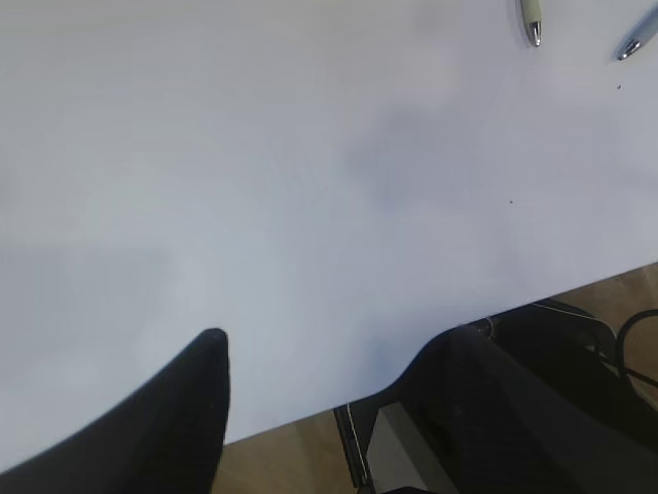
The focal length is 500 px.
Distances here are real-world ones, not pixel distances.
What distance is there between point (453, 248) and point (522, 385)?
0.875ft

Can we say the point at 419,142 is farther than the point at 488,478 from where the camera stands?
Yes

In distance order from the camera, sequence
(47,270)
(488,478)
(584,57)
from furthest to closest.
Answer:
(584,57), (47,270), (488,478)

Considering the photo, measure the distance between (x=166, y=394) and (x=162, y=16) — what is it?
334 mm

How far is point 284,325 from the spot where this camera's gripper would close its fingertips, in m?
0.226

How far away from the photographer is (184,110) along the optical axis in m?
0.352

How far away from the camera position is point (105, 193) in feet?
1.131

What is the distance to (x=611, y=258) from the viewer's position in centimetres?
35.4

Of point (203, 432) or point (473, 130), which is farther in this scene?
point (473, 130)

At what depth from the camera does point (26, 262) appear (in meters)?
0.339

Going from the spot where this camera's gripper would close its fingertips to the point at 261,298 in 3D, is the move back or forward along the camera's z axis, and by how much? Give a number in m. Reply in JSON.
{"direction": "forward", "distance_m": 0.222}

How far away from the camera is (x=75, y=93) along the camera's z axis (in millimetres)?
350

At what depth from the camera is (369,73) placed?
0.359m

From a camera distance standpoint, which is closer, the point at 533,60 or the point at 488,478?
the point at 488,478

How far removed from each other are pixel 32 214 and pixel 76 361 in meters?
0.102

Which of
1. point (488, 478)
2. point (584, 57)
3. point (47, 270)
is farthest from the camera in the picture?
point (584, 57)

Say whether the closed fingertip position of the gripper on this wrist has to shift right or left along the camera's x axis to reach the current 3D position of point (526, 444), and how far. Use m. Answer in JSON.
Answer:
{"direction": "right", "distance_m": 0.028}

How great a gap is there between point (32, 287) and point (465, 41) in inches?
13.46

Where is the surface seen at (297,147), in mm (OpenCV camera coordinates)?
(-22, -58, 353)

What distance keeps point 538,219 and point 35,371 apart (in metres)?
0.353

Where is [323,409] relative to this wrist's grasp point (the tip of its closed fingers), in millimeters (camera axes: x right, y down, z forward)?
(-6, 87, 218)

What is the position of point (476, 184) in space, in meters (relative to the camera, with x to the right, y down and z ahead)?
(0.103, -0.032, 0.356)

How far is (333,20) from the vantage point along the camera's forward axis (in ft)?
1.186

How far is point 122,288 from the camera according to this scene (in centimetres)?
34.0

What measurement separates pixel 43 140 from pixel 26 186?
0.109ft

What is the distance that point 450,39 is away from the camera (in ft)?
1.195

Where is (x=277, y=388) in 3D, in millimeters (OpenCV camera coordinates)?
(-35, 105, 338)
